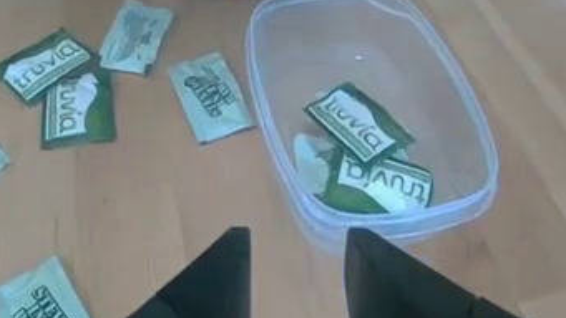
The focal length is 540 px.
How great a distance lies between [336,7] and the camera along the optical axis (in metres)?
0.300

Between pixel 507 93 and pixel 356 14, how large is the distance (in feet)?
0.338

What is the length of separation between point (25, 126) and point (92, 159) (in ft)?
0.148

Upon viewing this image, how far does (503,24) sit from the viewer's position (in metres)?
0.363

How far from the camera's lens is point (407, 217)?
213mm

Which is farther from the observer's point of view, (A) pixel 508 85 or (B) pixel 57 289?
(A) pixel 508 85

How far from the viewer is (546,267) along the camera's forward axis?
25.8 centimetres

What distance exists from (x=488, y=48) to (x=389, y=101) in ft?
0.294

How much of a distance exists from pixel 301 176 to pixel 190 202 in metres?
0.057

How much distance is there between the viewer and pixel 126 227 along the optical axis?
253 mm

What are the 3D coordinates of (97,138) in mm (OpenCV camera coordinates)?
(-100, -11, 282)

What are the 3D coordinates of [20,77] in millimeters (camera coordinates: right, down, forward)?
(-152, -47, 302)

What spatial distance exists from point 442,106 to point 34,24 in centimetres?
25.1

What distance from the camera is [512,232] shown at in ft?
0.879

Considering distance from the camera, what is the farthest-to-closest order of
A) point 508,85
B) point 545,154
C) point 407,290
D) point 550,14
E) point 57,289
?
point 550,14 → point 508,85 → point 545,154 → point 57,289 → point 407,290

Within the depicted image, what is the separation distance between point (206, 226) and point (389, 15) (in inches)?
5.97

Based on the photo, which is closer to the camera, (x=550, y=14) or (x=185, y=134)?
(x=185, y=134)

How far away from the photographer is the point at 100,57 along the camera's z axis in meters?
0.316

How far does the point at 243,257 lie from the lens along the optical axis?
0.293ft

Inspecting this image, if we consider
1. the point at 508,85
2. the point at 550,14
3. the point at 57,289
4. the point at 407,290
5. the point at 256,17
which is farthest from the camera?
the point at 550,14

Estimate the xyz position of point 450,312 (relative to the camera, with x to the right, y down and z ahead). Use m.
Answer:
(0.022, 0.020, 0.071)

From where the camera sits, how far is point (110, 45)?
1.056 ft

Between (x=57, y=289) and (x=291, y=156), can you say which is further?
(x=291, y=156)
